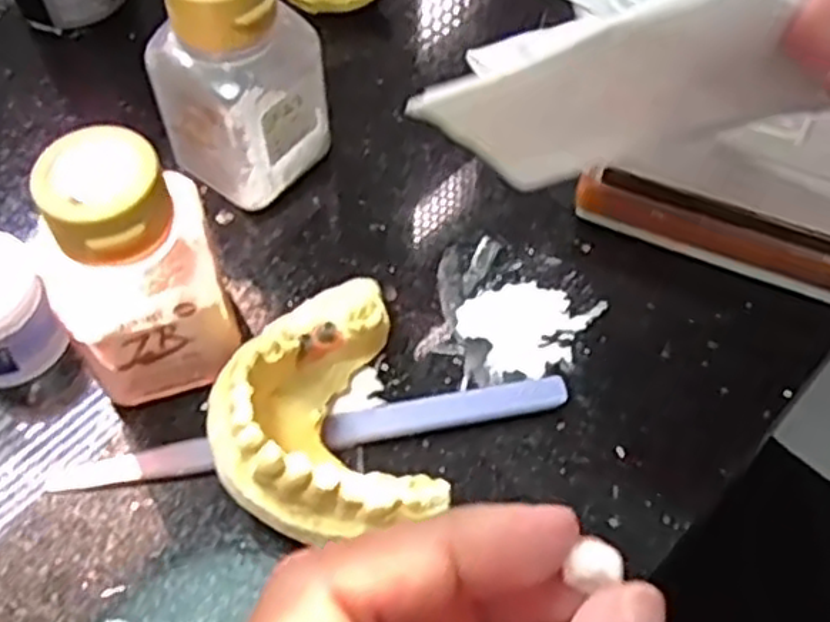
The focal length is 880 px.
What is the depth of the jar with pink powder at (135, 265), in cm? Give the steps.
Opposite edges: (86, 126), (168, 397)
Physical size ~ 7.2 cm
Apparent size = sqrt((168 - 86)**2 + (397 - 126)**2) = 283 px
Depth = focal length * physical size / apparent size = 880 * 7.2 / 283 = 22.4 cm
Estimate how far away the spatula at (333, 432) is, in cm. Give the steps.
Opposite edges: (44, 485), (566, 390)
Physical size ~ 14.4 cm
Apparent size = sqrt((566 - 44)**2 + (485 - 390)**2) = 531 px
Depth = focal length * physical size / apparent size = 880 * 14.4 / 531 = 23.9 cm
